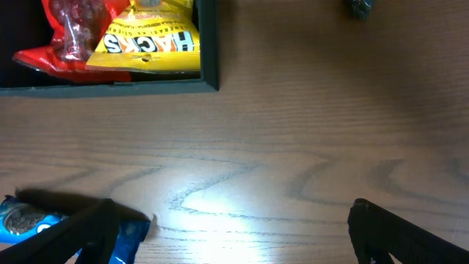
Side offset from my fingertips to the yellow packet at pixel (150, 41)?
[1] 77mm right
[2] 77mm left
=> [2] 77mm left
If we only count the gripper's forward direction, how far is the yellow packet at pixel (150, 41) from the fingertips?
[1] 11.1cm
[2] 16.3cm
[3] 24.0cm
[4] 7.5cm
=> [2] 16.3cm
